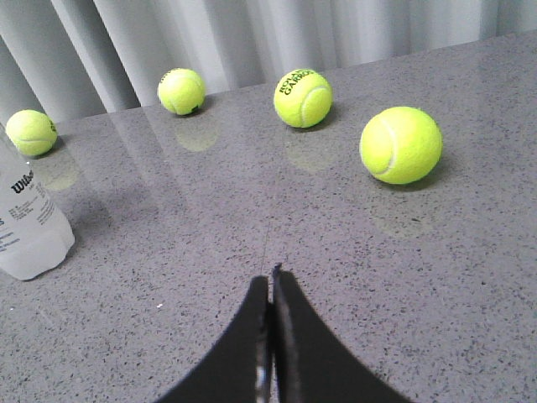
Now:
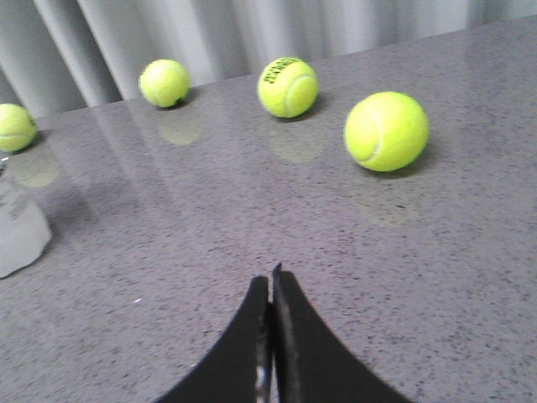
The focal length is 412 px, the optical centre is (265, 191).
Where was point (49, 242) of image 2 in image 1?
[72, 246]
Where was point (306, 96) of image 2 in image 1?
[321, 107]
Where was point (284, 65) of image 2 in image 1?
[299, 77]
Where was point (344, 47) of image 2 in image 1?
[357, 57]
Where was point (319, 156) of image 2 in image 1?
[334, 167]
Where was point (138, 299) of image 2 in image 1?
[161, 304]
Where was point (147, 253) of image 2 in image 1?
[167, 259]
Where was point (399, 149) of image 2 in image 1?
[414, 164]
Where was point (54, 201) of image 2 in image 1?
[75, 206]
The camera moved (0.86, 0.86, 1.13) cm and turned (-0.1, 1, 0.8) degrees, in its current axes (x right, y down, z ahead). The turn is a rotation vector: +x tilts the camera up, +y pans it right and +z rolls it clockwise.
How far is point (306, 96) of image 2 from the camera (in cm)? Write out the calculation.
In image 1: (321, 107)
Lens distortion: small
Corrected for the turn = (321, 107) rotated by (0.1, -1, -0.8) degrees = (313, 106)
Shift in y = 106 − 96 = 10 px
Pixels from centre = 106 − 191 = -85 px
Depth = (focal length × move down − pixels from centre × move ahead) ÷ shift = (412 × 0.86 − (-85) × 1.13) ÷ 10 = (354.32 − (-96.05)) ÷ 10 = 450.37 ÷ 10 = 45.0 cm
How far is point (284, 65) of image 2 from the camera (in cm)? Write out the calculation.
In image 1: (299, 77)
Lens distortion: small
Corrected for the turn = (299, 77) rotated by (0.1, -1, -0.8) degrees = (290, 76)
Shift in y = 76 − 65 = 11 px
Pixels from centre = 76 − 191 = -115 px
Depth = (focal length × move down − pixels from centre × move ahead) ÷ shift = (412 × 0.86 − (-115) × 1.13) ÷ 11 = (354.32 − (-129.95)) ÷ 11 = 484.27 ÷ 11 = 44.0 cm
